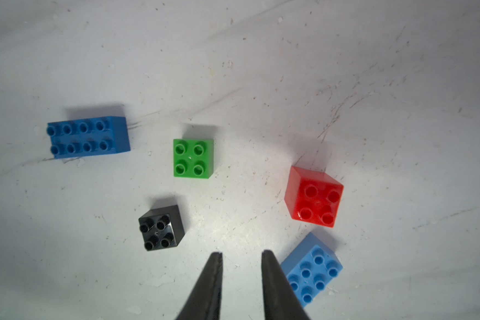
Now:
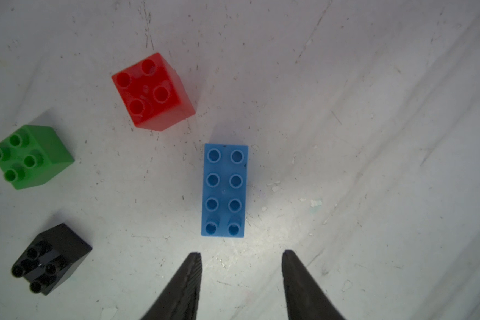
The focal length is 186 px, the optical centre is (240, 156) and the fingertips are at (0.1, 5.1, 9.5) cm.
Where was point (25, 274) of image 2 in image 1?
[146, 233]
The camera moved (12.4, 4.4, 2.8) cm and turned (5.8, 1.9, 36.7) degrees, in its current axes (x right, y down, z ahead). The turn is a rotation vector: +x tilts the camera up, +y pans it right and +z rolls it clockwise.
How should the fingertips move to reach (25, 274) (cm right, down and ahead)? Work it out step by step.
Same point in image 1: (146, 233)
Lens distortion: small
With the camera's turn undone = (146, 233) rotated by (-5.8, -1.9, -36.7) degrees = (209, 303)
Parallax in x = 209 − 25 = 184 px
Pixels from centre = 209 − 240 = -31 px
Depth = (focal length × move right − pixels from centre × move ahead) / parallax = (186 × 12.4 − (-31) × 2.8) / 184 = (2306.4 − (-86.8)) / 184 = 2393.2 / 184 = 13.0 cm
Right of the camera ≈ -15.1 cm
Down from the camera ≈ 7.8 cm
Offset = (right, down, depth) − fingertips = (-15.1, 7.8, 13.0) − (0.1, 5.1, 9.5) = (-15.2, 2.7, 3.5) cm
If I closed now, would that point be between the fingertips? no
